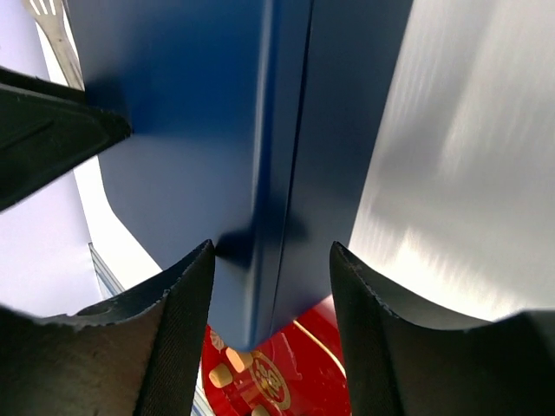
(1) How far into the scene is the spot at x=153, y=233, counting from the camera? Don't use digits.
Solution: one hundred ninety-eight millimetres
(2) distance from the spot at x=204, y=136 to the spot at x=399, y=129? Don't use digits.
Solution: seventy-seven millimetres
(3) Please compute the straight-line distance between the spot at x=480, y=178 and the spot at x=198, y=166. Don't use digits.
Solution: one hundred four millimetres
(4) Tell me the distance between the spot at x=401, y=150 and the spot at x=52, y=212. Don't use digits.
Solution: seven hundred thirty-two millimetres
